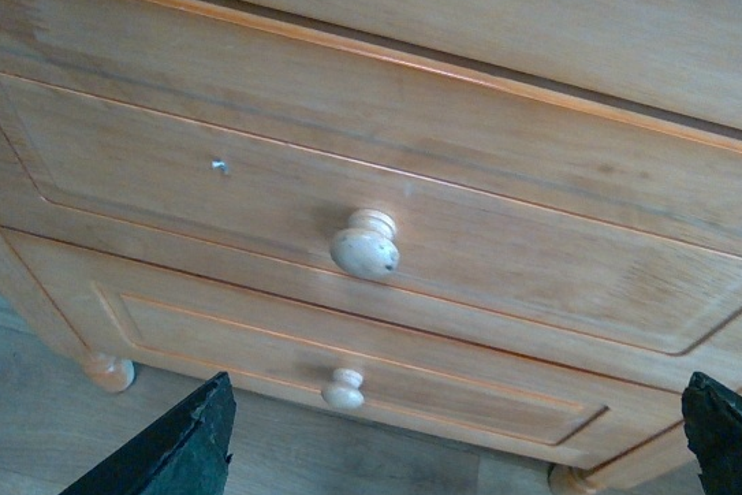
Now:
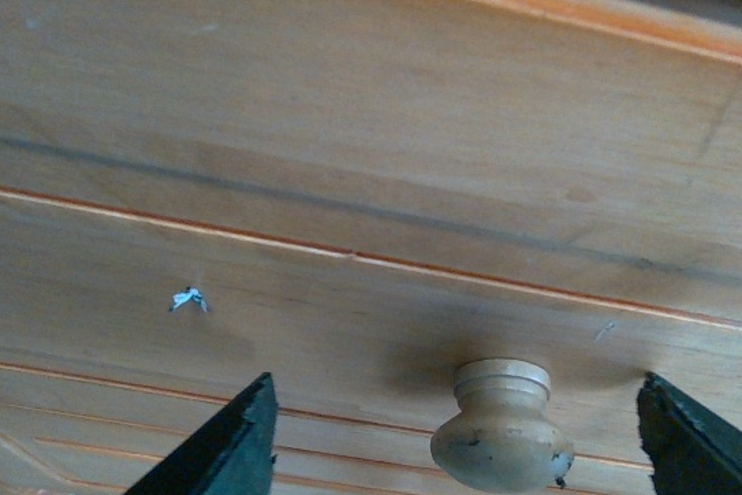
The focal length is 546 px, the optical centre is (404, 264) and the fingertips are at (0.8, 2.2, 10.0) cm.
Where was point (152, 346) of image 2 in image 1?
[200, 200]
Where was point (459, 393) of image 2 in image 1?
[348, 226]
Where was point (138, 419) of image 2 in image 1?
[188, 267]
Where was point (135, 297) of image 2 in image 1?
[195, 167]
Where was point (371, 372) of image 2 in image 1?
[308, 220]
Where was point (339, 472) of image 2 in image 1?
[309, 323]
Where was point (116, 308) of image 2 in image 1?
[185, 175]
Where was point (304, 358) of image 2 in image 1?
[275, 210]
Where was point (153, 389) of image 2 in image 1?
[197, 238]
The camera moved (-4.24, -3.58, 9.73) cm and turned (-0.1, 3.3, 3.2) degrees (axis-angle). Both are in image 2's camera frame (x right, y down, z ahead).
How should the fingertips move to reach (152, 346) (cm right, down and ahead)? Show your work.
Match in image 1: (200, 200)
Lens distortion: small
Without the rotation = (200, 200) rotated by (0.1, -3.3, -3.2) degrees = (160, 210)
Shift in y = 210 - 346 = -136 px
Pixels from centre = 210 - 264 = -54 px
Depth = (focal length * move down - pixels from centre * move ahead) / shift = (546 * (-3.58) - (-54) * 9.73) / (-136) = (-1954.68 - (-525.42)) / (-136) = -1429.26 / (-136) = 10.5 cm
Right of the camera = (x - centre x) * depth / focal length = (152 - 404) * 10.5 / 546 = -4.8 cm
Down from the camera = (y - centre y) * depth / focal length = (346 - 264) * 10.5 / 546 = 1.6 cm
Offset = (right, down, depth) - fingertips = (-4.8, 1.6, 10.5) - (0.8, 2.2, 10.0) = (-5.6, -0.6, 0.5) cm
Between the fingers? no
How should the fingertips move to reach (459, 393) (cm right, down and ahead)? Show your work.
Match in image 1: (348, 226)
Lens distortion: small
Without the rotation = (348, 226) rotated by (0.1, -3.3, -3.2) degrees = (314, 229)
Shift in y = 229 - 393 = -164 px
Pixels from centre = 229 - 264 = -35 px
Depth = (focal length * move down - pixels from centre * move ahead) / shift = (546 * (-3.58) - (-35) * 9.73) / (-164) = (-1954.68 - (-340.55)) / (-164) = -1614.13 / (-164) = 9.8 cm
Right of the camera = (x - centre x) * depth / focal length = (459 - 404) * 9.8 / 546 = 1.0 cm
Down from the camera = (y - centre y) * depth / focal length = (393 - 264) * 9.8 / 546 = 2.3 cm
Offset = (right, down, depth) - fingertips = (1.0, 2.3, 9.8) - (0.8, 2.2, 10.0) = (0.2, 0.1, -0.2) cm
Between the fingers? yes
